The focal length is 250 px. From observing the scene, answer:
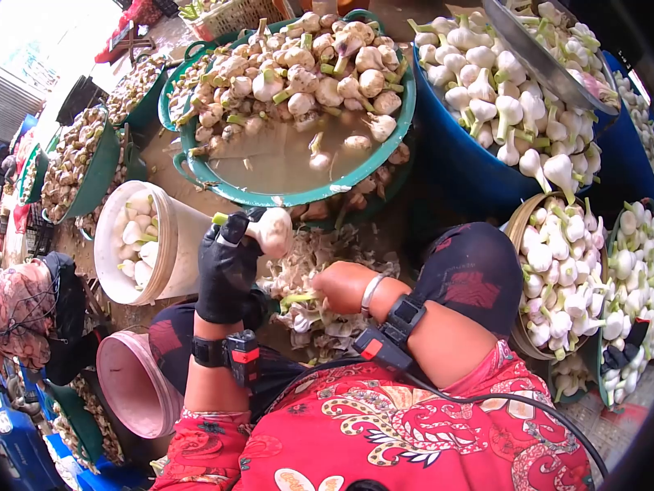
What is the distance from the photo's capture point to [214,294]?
261mm

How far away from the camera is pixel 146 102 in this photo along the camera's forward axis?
2.802 ft

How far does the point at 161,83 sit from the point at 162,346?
1260 mm

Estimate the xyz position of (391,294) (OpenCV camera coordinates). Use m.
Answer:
(0.077, 0.058, 0.286)

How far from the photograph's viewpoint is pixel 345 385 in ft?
0.884

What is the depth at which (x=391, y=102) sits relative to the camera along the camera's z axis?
39.7 centimetres

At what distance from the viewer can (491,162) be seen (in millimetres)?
402

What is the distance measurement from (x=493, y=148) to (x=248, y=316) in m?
0.640

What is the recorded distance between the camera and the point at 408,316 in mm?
265

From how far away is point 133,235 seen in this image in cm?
51.6

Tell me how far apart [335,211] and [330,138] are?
186 millimetres

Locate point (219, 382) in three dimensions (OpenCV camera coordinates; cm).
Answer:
(-12.6, 16.8, 25.2)

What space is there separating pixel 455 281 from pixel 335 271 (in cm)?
16.0

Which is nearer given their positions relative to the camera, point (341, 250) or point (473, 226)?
point (473, 226)

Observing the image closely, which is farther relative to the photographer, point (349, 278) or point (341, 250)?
point (341, 250)

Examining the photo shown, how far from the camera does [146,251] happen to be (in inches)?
20.18

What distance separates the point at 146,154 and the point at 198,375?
1.171 metres

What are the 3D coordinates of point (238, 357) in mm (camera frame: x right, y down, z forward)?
(-95, 124, 245)

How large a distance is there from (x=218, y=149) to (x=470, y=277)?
0.522 metres

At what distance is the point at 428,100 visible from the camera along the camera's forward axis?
0.457 meters
